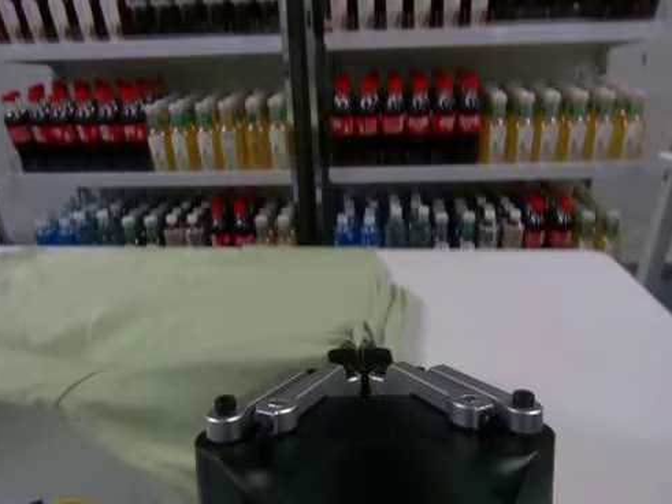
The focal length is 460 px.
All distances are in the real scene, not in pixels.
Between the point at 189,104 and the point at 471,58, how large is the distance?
35.83 inches

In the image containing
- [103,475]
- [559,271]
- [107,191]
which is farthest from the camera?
[107,191]

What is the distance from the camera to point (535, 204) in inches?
52.08

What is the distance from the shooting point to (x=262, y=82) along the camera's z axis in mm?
1567

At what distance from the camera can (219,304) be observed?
519 millimetres

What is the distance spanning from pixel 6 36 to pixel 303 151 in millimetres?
927

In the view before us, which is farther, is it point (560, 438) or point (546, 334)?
point (546, 334)

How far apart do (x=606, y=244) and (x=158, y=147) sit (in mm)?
1364

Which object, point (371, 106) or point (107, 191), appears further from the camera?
point (107, 191)

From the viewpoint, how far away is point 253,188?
61.84 inches

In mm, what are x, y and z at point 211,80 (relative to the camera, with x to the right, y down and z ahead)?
(-428, -591, 1578)

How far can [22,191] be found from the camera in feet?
4.984

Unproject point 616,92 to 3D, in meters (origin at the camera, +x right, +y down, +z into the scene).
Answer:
(0.762, -0.432, 1.207)

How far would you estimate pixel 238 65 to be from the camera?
154.7cm

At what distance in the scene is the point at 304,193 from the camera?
127.6cm

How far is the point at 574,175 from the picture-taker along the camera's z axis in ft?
4.105

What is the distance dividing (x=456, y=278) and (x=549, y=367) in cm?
17.4

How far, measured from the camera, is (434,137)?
1290mm

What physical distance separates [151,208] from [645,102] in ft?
5.066

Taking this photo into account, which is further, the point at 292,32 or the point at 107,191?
the point at 107,191

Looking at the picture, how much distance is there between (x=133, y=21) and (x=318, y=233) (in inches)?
30.66

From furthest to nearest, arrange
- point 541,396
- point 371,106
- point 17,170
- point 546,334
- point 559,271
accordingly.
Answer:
point 17,170
point 371,106
point 559,271
point 546,334
point 541,396

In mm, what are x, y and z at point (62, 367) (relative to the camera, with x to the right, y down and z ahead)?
(-240, 101, 401)
